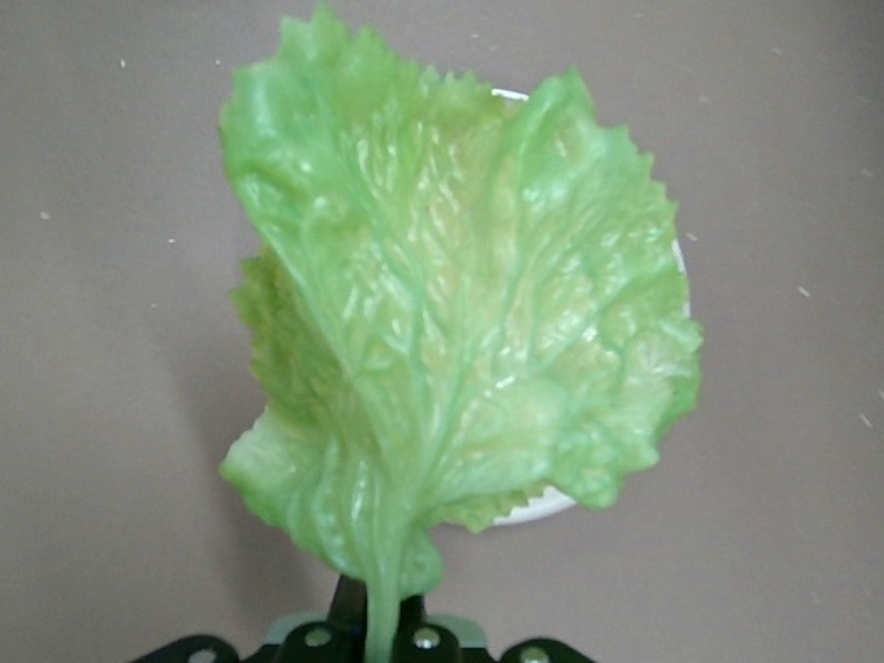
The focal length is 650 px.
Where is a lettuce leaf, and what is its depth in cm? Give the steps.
Location: (463, 297)
Opposite edges: (222, 472), (596, 123)
Apparent size = sqrt((596 - 222)**2 + (472 - 123)**2) = 512 px
True size ~ 10.9 cm
Distance from the camera = focal length * true size / apparent size = 650 * 10.9 / 512 = 13.8 cm
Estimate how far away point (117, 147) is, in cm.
29.3
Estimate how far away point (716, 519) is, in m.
0.345
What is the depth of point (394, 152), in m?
0.125
